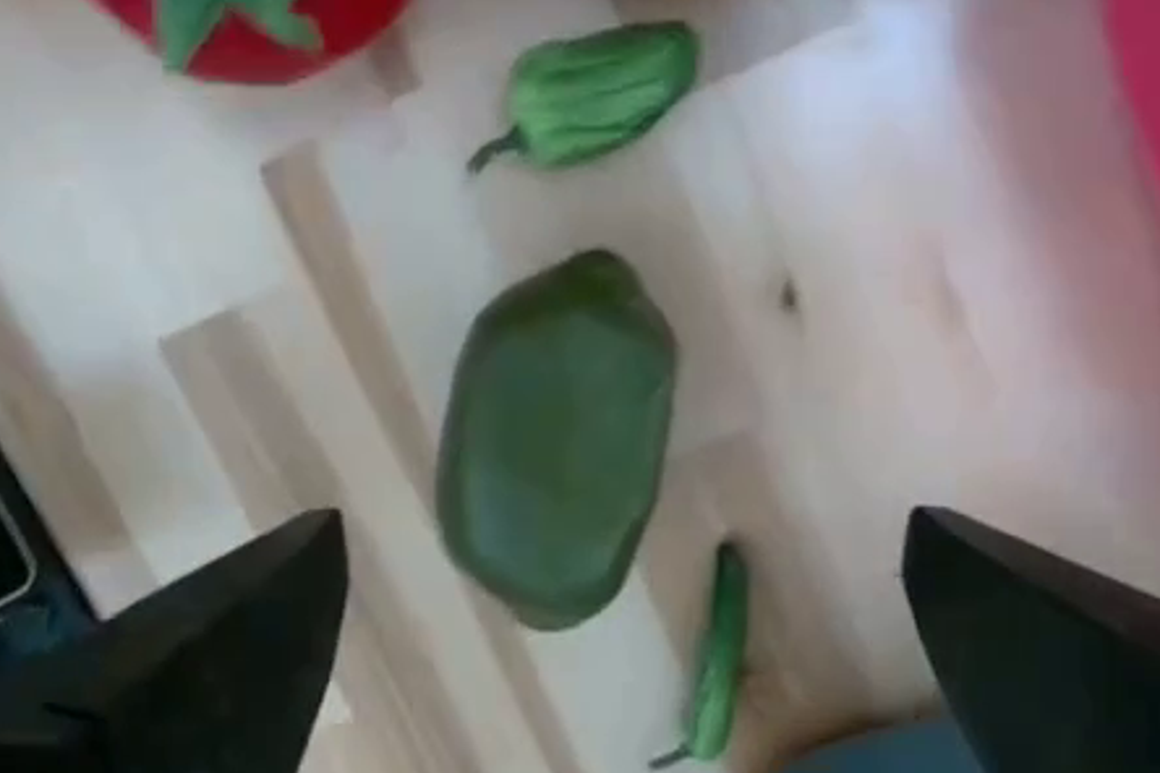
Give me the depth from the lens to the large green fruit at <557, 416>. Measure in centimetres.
15.8 cm
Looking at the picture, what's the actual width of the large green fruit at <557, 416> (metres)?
0.042 m
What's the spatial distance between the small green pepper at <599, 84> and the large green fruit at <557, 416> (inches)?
2.5 in
